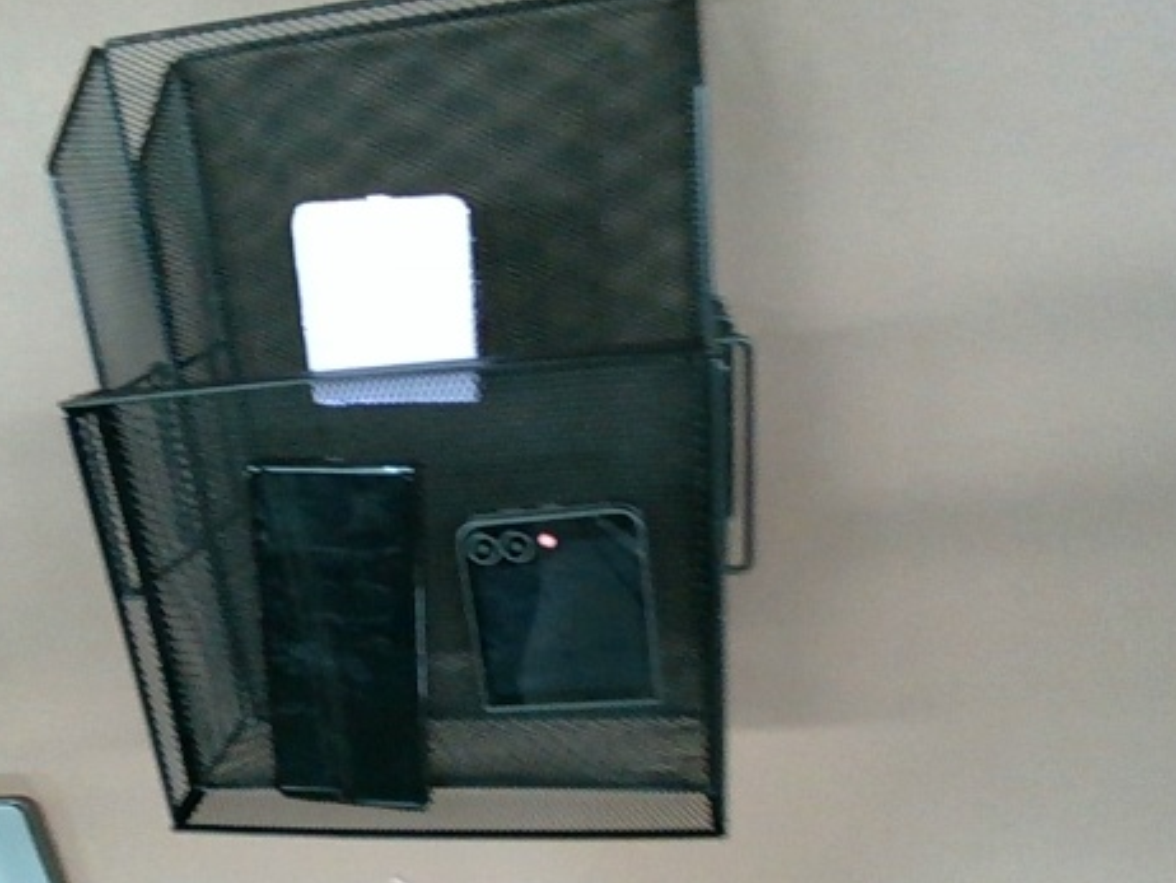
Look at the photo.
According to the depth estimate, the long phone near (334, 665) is 41.6 cm from the camera.
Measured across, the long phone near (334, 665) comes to 6.8 cm.
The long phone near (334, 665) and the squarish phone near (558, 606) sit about 9.9 cm from each other.
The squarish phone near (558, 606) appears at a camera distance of 38.7 cm.
